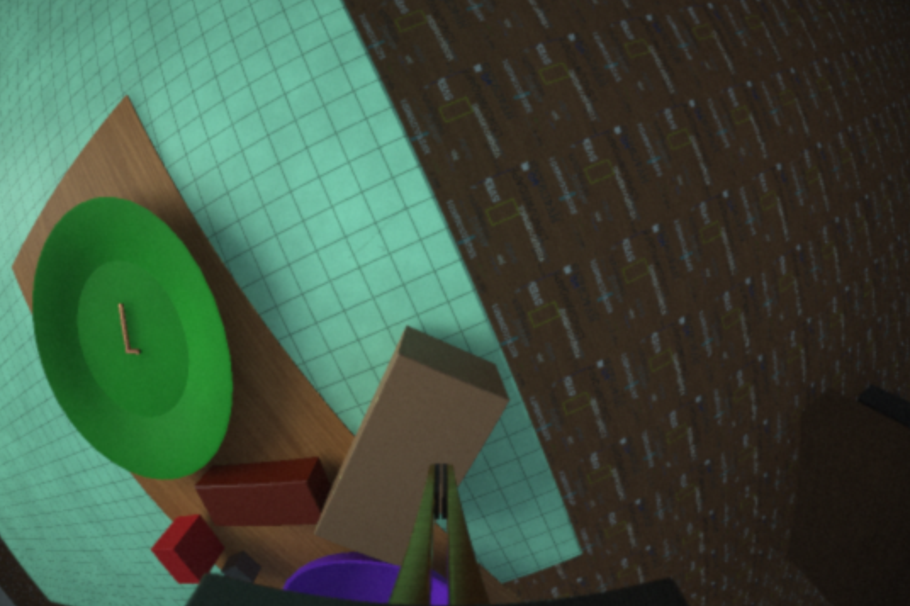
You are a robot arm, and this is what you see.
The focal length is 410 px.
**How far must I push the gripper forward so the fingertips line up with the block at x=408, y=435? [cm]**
The block at x=408, y=435: 3.7 cm.

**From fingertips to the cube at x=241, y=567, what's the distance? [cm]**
Close to 24.7 cm.

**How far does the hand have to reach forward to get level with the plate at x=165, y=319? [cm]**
Something like 8.5 cm.

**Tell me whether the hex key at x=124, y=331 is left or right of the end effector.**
Left, judging by the image.

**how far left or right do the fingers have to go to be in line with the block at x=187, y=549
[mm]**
Estimate: 199 mm left.

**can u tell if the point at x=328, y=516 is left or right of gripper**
Pretty sure it's left.

